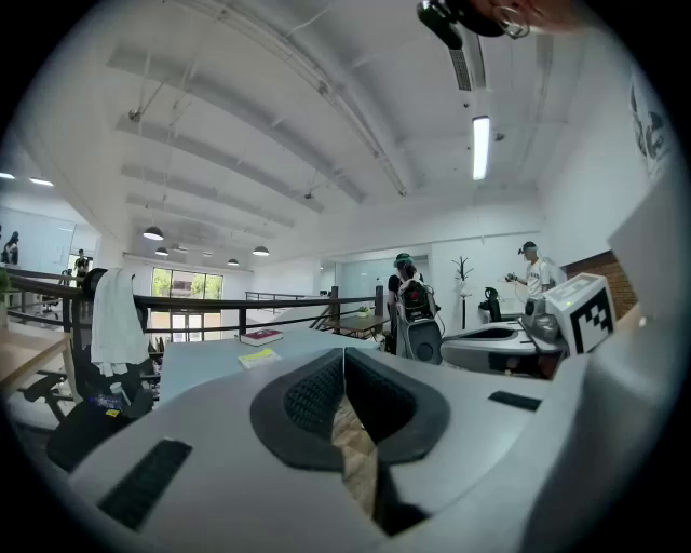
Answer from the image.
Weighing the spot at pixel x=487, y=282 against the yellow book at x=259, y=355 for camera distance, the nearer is the yellow book at x=259, y=355.
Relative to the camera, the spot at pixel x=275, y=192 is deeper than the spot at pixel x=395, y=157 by 1.48 m.
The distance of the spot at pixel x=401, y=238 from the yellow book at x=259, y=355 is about 3.79 m.
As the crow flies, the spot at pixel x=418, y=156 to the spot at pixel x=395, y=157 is 0.47 m.
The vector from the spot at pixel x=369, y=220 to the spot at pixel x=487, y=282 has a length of 3.19 m.
